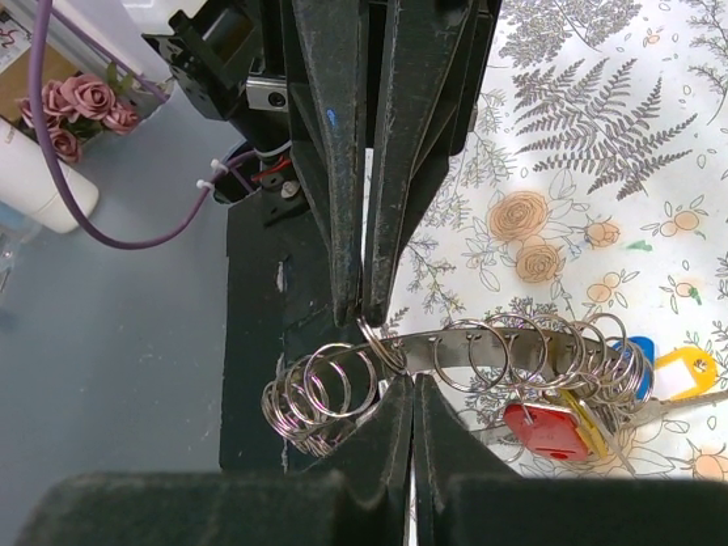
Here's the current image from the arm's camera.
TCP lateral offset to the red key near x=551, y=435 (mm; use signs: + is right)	59
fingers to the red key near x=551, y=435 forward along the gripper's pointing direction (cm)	2.4
